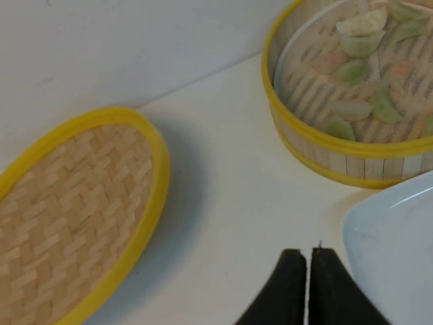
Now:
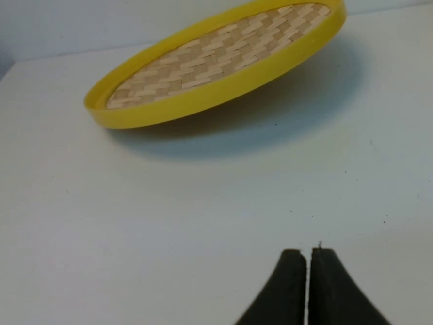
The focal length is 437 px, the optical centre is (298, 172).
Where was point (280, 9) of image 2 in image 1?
[106, 127]
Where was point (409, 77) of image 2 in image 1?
[247, 176]
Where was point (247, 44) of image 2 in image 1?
[86, 178]
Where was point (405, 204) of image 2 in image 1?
out of view
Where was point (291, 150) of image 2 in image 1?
[161, 301]
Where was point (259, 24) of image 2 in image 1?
[90, 147]
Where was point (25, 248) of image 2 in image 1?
out of view
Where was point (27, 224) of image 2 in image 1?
out of view
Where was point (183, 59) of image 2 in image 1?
[26, 203]
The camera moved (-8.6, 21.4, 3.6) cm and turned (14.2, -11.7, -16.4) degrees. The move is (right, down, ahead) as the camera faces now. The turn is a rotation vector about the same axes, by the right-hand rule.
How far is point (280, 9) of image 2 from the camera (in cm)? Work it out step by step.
Same point in image 1: (106, 127)
Lens distortion: small
Corrected for the turn = (106, 127) rotated by (-14.2, 11.7, 16.4) degrees = (209, 197)
Shift in y = 197 - 9 = 188 px
Pixels from centre = 197 - 172 = 25 px
Depth = (focal length * move down - pixels from centre * move ahead) / shift = (437 * 21.4 - 25 * 3.6) / 188 = (9351.8 - 90) / 188 = 9261.8 / 188 = 49.3 cm
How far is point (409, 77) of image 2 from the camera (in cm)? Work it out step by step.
Same point in image 1: (247, 176)
Lens distortion: small
Corrected for the turn = (247, 176) rotated by (-14.2, 11.7, 16.4) degrees = (321, 283)
Shift in y = 283 - 77 = 206 px
Pixels from centre = 283 - 172 = 111 px
Depth = (focal length * move down - pixels from centre * move ahead) / shift = (437 * 21.4 - 111 * 3.6) / 206 = (9351.8 - 399.6) / 206 = 8952.2 / 206 = 43.5 cm
